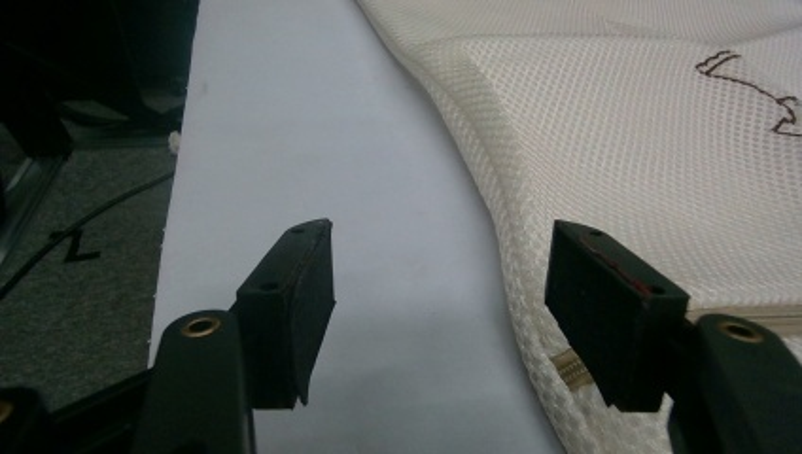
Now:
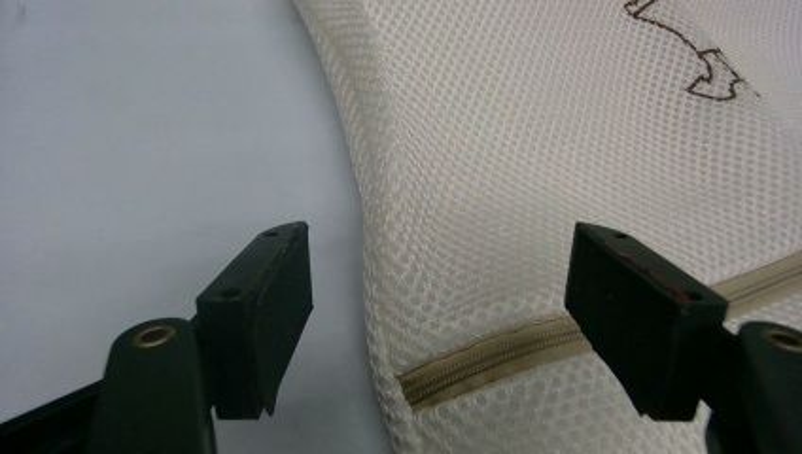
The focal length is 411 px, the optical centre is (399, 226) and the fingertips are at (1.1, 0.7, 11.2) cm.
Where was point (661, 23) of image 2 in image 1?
[734, 78]
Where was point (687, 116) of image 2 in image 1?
[778, 152]
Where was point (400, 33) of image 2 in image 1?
[505, 85]
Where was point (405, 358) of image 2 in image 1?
[557, 339]
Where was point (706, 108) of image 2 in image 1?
[796, 144]
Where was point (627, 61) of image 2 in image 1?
[706, 109]
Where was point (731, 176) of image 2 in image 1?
out of view
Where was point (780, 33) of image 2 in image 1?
out of view
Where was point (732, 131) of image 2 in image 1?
out of view
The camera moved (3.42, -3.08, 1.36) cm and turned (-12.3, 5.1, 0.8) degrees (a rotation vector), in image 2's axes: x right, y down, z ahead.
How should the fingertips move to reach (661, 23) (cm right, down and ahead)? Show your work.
Same point in image 1: (734, 78)
Lens distortion: small
Without the rotation = (734, 78) rotated by (12.3, -5.1, -0.8) degrees = (705, -22)
Shift in y = -22 - 23 = -45 px
Pixels from centre = -22 - 226 = -248 px
Depth = (focal length * move down - pixels from centre * move ahead) / shift = (411 * (-3.08) - (-248) * 1.36) / (-45) = (-1265.88 - (-337.28)) / (-45) = -928.6 / (-45) = 20.6 cm
Right of the camera ~ 13.3 cm
Down from the camera ~ -10.3 cm
From the fingertips = (right, down, depth) - fingertips = (13.3, -10.3, 20.6) - (1.1, 0.7, 11.2) = (12.2, -11.0, 9.4) cm
Between the fingers? no
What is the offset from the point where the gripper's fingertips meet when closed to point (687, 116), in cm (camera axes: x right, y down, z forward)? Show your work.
Same point in image 1: (778, 152)
Lens distortion: small
Without the rotation = (778, 152) rotated by (12.3, -5.1, -0.8) degrees = (734, 60)
Shift in y = 60 - 116 = -56 px
Pixels from centre = 60 - 226 = -166 px
Depth = (focal length * move down - pixels from centre * move ahead) / shift = (411 * (-3.08) - (-166) * 1.36) / (-56) = (-1265.88 - (-225.76)) / (-56) = -1040.12 / (-56) = 18.6 cm
Right of the camera ~ 13.2 cm
Down from the camera ~ -5.0 cm
From the fingertips = (right, down, depth) - fingertips = (13.2, -5.0, 18.6) - (1.1, 0.7, 11.2) = (12.1, -5.7, 7.4) cm
Between the fingers? no
